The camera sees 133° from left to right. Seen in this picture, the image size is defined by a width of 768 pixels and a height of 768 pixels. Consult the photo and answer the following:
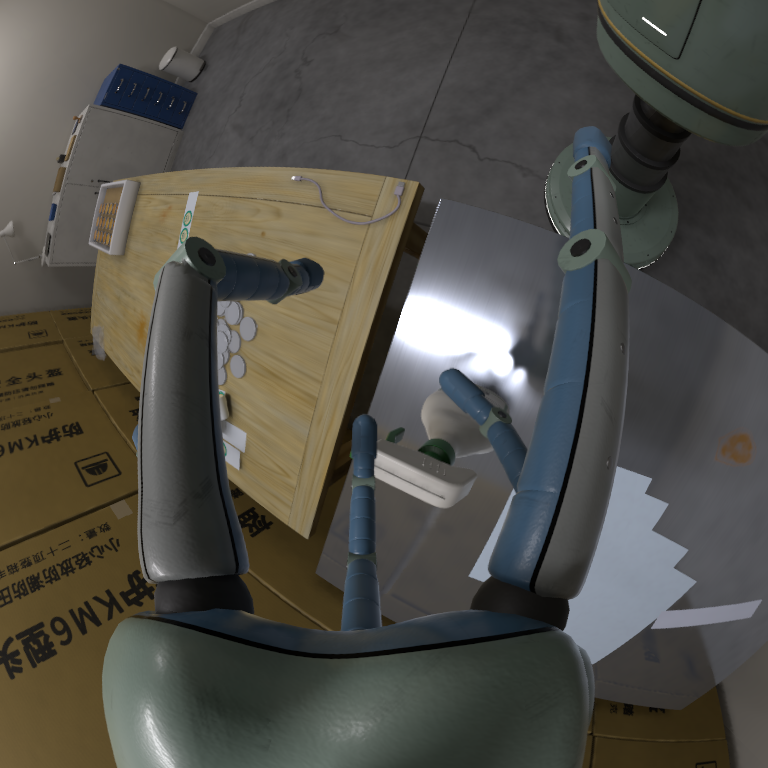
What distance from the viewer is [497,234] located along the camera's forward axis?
0.418 meters

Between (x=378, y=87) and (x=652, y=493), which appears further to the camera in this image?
(x=378, y=87)

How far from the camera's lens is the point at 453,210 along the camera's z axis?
1.433 ft

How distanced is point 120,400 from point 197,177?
90.4 centimetres

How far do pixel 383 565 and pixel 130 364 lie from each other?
45.27 inches

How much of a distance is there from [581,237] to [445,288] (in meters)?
0.420

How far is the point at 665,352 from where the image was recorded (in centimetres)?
34.1

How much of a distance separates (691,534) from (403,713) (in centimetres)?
64.5

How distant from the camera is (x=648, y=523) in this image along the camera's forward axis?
0.376 m

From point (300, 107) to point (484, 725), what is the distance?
209.5 centimetres

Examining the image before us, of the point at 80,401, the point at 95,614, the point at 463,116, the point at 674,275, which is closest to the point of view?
the point at 95,614

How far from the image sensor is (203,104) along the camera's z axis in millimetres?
1662

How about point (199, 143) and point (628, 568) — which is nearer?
point (628, 568)

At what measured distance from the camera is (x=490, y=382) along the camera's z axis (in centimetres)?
46.1

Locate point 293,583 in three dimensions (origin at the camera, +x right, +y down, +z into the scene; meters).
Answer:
(-0.219, 0.483, 0.679)

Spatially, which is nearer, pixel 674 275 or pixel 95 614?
pixel 95 614

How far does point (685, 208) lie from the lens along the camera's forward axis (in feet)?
2.451

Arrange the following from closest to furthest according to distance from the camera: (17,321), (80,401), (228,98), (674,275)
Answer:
1. (674,275)
2. (80,401)
3. (17,321)
4. (228,98)

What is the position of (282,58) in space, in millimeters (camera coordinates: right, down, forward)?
(-656, -2104, 1320)

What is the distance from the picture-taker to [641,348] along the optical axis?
0.358m

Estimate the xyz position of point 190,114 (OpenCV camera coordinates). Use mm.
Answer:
(-1592, -2217, 1739)

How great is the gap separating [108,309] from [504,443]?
1.620 meters

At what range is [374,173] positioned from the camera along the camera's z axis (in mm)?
1253
